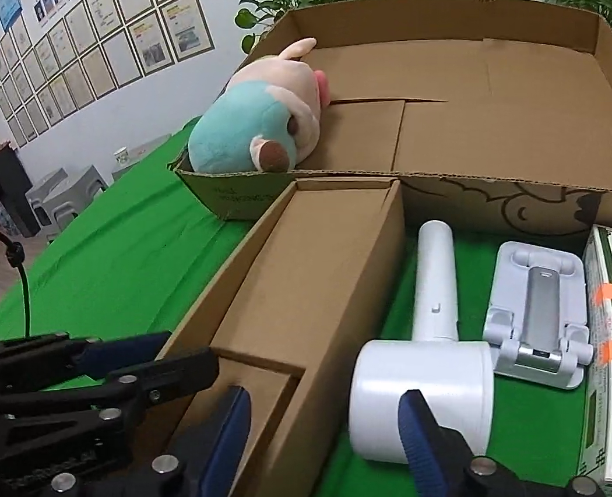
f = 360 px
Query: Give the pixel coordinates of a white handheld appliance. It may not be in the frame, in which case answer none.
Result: x=379, y=392
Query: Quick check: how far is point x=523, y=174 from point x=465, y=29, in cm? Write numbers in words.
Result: twenty-eight centimetres
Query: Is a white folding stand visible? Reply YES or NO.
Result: YES
